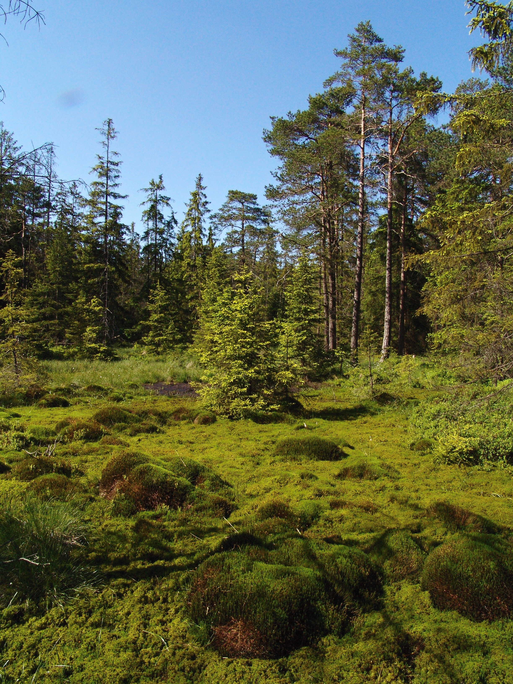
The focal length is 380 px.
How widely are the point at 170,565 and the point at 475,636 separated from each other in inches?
106

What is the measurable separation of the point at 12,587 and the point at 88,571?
0.61m

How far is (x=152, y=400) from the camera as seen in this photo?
1313 centimetres

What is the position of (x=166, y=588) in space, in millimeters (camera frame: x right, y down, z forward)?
(-826, 2251, 3445)

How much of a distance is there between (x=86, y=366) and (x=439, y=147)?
2161 cm

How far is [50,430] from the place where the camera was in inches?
311

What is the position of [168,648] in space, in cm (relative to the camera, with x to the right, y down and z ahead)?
(-66, 228, 281)

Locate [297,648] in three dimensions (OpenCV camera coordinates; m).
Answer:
(0.31, 2.34, 2.88)

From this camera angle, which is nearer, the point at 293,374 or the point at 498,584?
the point at 498,584

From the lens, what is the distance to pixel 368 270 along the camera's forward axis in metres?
28.9

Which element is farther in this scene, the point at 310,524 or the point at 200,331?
the point at 200,331

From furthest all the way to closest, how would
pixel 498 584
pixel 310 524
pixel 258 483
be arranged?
pixel 258 483, pixel 310 524, pixel 498 584

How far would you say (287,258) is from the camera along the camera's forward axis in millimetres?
21500

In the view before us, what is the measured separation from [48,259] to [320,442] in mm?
29361

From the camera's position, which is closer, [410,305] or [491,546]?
[491,546]

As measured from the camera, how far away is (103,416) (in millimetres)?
9172

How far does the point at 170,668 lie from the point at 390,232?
21.5 m

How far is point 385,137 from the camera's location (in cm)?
2003

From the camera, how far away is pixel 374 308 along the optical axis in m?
29.0

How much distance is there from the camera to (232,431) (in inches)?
367

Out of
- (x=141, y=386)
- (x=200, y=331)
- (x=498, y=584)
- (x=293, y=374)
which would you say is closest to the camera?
(x=498, y=584)

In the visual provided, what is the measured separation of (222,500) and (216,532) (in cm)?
81

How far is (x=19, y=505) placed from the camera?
4301 millimetres
